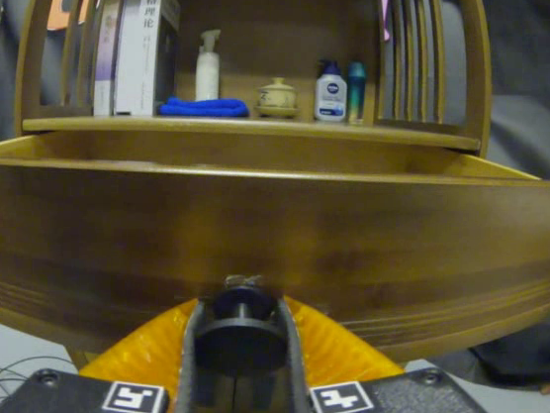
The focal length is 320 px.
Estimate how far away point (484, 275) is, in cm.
15.4
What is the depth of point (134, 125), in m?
0.312
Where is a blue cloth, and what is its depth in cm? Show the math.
Pixel: (213, 108)
Opposite edges: (161, 106), (246, 108)
Span in the image = √((246 - 161)² + (108 - 106)²) = 85 px
Actual span ≈ 13.9 cm
Depth = focal length · actual span / span in the image = 320 · 13.9 / 85 = 52.3 cm
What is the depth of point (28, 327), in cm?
15.5
